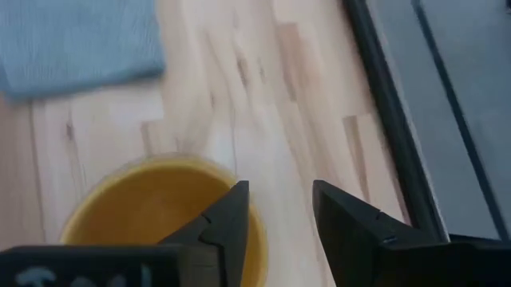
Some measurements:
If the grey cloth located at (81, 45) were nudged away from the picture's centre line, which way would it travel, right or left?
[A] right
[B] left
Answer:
[B] left
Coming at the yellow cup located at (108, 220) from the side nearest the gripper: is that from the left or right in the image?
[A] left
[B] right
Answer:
[B] right
